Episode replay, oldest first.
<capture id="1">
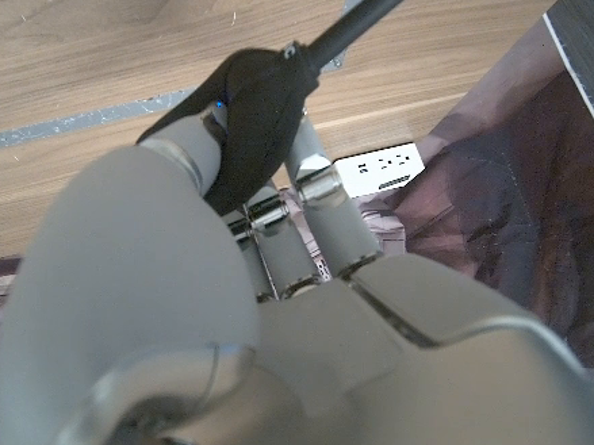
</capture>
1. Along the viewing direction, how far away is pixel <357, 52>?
30.9 cm
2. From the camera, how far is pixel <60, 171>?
29.6 cm
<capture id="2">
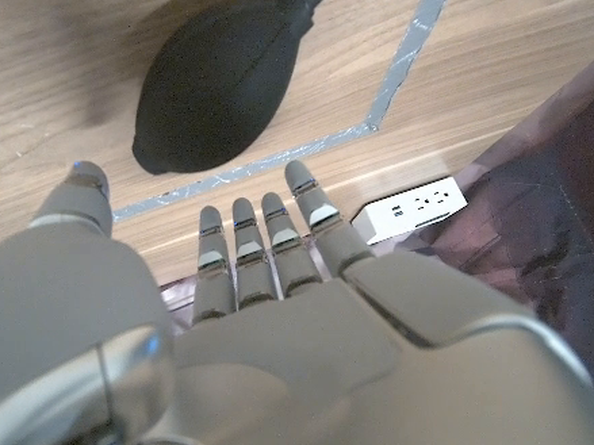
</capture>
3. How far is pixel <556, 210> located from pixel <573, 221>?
2.5 cm
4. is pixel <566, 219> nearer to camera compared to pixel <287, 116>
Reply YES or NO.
NO
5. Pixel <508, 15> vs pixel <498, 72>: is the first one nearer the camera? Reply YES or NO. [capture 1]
YES
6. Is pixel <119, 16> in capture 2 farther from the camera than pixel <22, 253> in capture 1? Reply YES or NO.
NO
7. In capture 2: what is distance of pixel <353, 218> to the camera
52.9 cm
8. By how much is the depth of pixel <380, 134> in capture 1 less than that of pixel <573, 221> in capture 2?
8.2 cm
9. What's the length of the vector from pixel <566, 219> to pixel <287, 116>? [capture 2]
54.8 cm
